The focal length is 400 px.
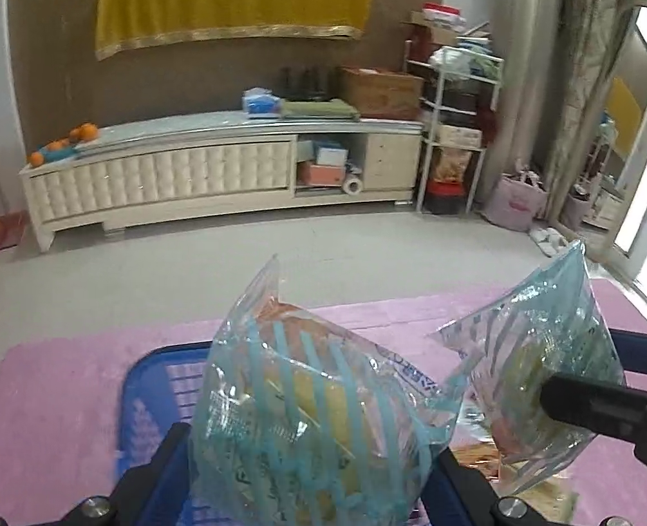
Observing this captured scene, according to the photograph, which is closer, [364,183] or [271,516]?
[271,516]

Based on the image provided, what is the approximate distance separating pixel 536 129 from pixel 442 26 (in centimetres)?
69.5

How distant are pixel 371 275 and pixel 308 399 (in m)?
1.33

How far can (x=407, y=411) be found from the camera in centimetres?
9.7

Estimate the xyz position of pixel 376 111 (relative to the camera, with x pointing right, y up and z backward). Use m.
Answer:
(0.237, 0.672, -1.643)

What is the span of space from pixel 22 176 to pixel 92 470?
1.42 m

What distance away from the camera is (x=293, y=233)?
5.249ft

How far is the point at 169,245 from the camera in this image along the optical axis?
1474 millimetres

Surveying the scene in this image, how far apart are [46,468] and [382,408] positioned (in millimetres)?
410

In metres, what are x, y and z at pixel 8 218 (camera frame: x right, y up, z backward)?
(-1.556, 0.296, -1.507)

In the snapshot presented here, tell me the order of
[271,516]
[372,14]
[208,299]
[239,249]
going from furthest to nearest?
[372,14]
[239,249]
[208,299]
[271,516]

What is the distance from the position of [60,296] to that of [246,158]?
88.3cm

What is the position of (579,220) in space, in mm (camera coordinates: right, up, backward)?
(1565, 321, -2052)

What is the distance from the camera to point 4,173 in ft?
4.64

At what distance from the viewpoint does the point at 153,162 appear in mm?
1401

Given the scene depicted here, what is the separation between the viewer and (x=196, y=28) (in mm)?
1396

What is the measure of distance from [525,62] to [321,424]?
2.01 meters

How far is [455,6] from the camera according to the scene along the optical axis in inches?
65.52

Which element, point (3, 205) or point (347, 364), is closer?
point (347, 364)

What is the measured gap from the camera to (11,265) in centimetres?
131.3

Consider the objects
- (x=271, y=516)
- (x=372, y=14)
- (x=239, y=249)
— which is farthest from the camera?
(x=372, y=14)

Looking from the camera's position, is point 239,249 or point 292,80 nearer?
point 239,249

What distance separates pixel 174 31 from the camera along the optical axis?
4.493 feet
